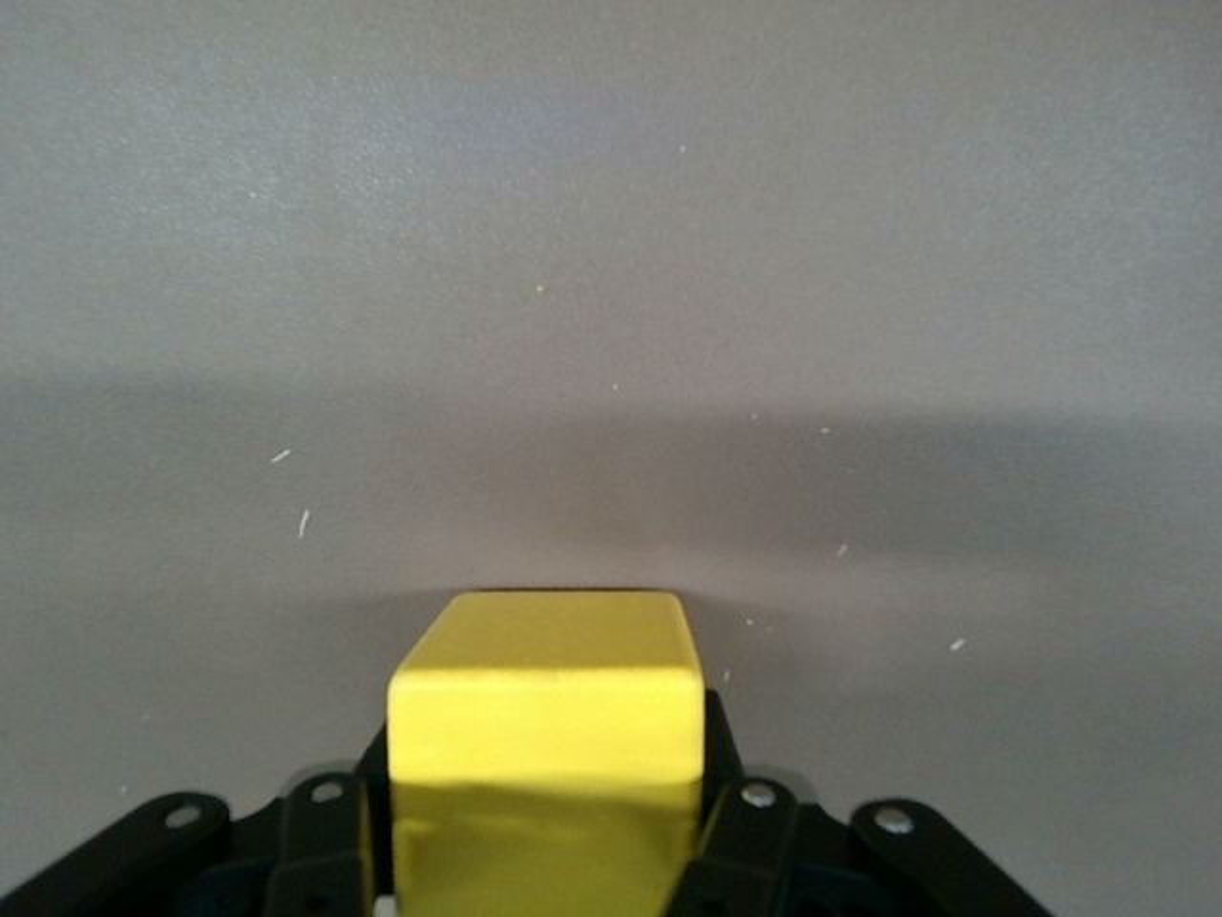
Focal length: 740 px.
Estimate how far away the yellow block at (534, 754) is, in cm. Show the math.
True size ≈ 4.8 cm
Opposite edges: (390, 754), (701, 754)
Size in the image = 701 - 390 = 311 px
Depth = focal length * true size / size in the image = 740 * 4.8 / 311 = 11.4 cm
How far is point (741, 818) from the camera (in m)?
0.109
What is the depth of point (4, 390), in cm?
15.7
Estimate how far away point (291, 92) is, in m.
0.145
